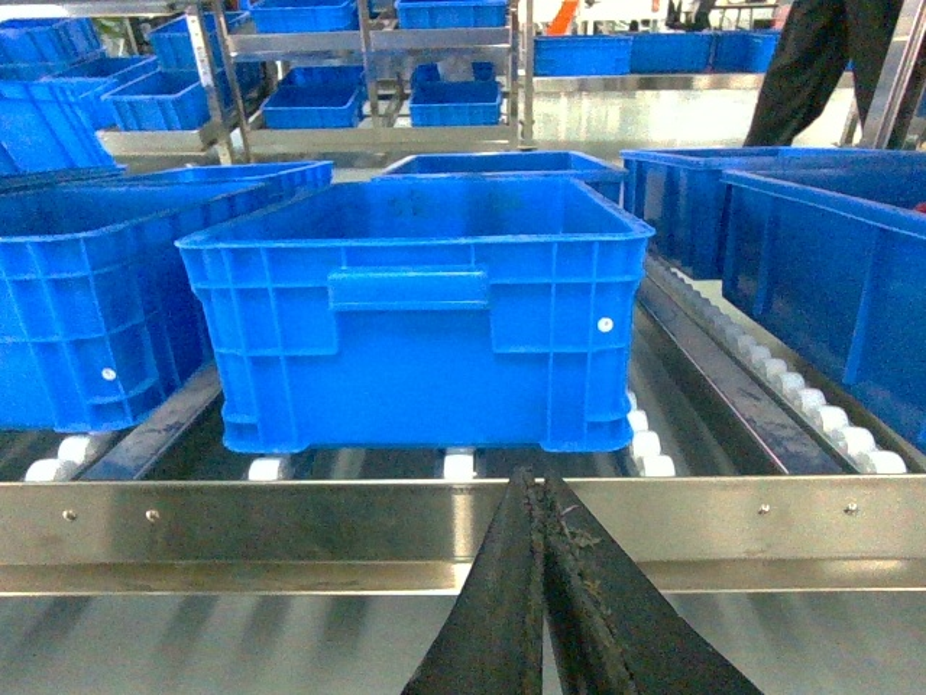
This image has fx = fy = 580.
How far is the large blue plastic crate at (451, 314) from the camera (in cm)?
40.4
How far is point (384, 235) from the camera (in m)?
0.786
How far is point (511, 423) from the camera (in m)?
0.423
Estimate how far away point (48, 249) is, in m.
0.415
